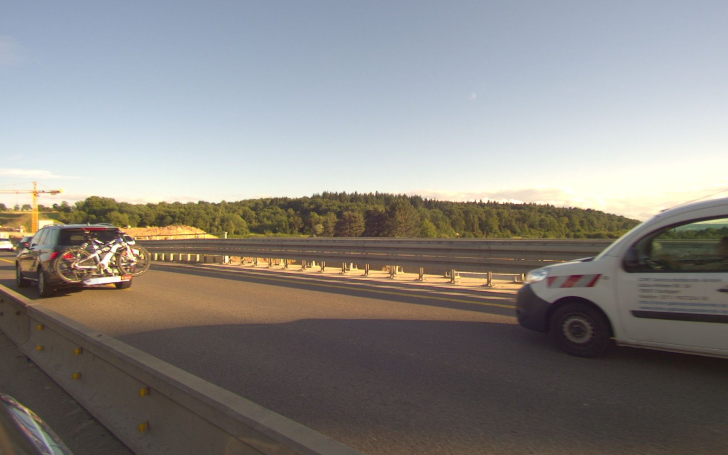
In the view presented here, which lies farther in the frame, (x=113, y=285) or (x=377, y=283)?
(x=377, y=283)

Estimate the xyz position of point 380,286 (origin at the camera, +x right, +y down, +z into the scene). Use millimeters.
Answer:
(442, 1543, 10929)

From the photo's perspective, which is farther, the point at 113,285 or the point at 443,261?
the point at 443,261

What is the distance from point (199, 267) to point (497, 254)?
43.6ft

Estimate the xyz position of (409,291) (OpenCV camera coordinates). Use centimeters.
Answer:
(111, 152, 997)

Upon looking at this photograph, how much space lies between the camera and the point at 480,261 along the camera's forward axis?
9.89 meters

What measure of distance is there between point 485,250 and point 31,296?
11.1 metres

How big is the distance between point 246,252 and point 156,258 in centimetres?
752

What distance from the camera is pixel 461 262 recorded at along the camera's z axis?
405 inches

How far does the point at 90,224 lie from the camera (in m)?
8.67

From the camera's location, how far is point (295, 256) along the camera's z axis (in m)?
14.5

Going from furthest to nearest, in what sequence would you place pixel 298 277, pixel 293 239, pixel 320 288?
pixel 293 239 > pixel 298 277 > pixel 320 288

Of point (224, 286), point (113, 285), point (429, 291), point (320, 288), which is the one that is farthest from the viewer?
point (224, 286)

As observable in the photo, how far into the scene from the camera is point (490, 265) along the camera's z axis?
32.0 feet

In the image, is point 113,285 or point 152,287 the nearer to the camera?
point 113,285

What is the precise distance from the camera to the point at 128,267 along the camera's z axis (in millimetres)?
8147

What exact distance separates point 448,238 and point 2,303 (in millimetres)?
9813

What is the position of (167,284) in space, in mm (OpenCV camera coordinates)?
(-4137, 1174, 8573)

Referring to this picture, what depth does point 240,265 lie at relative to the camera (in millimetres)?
17962

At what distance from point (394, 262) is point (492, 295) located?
3.28m

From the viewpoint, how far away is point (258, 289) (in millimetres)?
10752

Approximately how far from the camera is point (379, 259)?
39.2 feet

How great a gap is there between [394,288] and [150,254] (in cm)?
585
